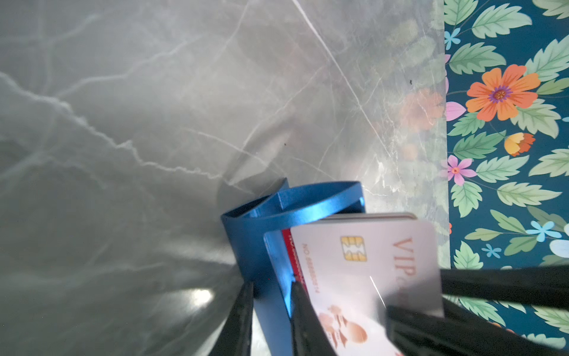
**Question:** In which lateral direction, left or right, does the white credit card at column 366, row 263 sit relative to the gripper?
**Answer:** right

